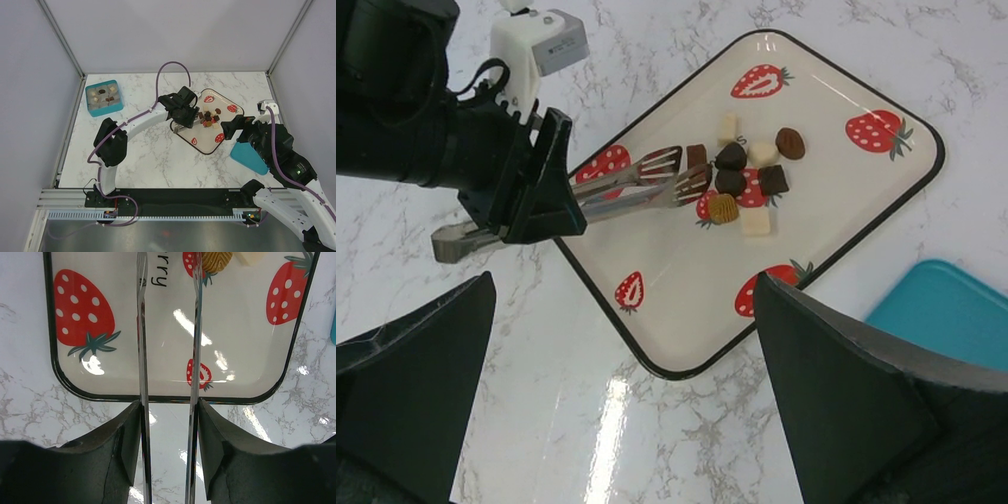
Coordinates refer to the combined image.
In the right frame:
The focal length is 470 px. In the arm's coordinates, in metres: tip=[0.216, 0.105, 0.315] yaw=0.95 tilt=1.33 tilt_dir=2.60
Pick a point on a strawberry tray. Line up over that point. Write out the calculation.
Strawberry tray: pixel (843, 203)
Going straight down, the gripper lands at: (730, 389)
Gap right in the image ≈ 0.124 m
Gap up in the image ≈ 0.164 m
Image right, in the arm's axes = (cos(yaw), sin(yaw)) = (cos(0.95), sin(0.95)) = (0.582, 0.813)
Image up, in the arm's axes = (-sin(yaw), cos(yaw)) = (-0.813, 0.582)
Move = gap right · image right + gap up · image up = 0.124 · (0.582, 0.813) + 0.164 · (-0.813, 0.582) = (-0.061, 0.196) m
New position = tip + move = (0.216, 0.105) + (-0.061, 0.196) = (0.155, 0.301) m
Length of the move = √((-0.061)² + 0.196²) = 0.205 m
Lined up already (within 0.02 m)? 0.205 ≥ 0.02, so no
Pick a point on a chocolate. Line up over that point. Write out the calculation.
Chocolate: pixel (729, 182)
Going straight down, the gripper lands at: (730, 389)
Gap right in the image ≈ 0.021 m
Gap up in the image ≈ 0.199 m
Image right, in the arm's axes = (cos(yaw), sin(yaw)) = (cos(0.95), sin(0.95)) = (0.582, 0.813)
Image up, in the arm's axes = (-sin(yaw), cos(yaw)) = (-0.813, 0.582)
Move = gap right · image right + gap up · image up = 0.021 · (0.582, 0.813) + 0.199 · (-0.813, 0.582) = (-0.150, 0.133) m
New position = tip + move = (0.216, 0.105) + (-0.150, 0.133) = (0.066, 0.238) m
Length of the move = √((-0.150)² + 0.133²) = 0.200 m
Lined up already (within 0.02 m)? 0.200 ≥ 0.02, so no
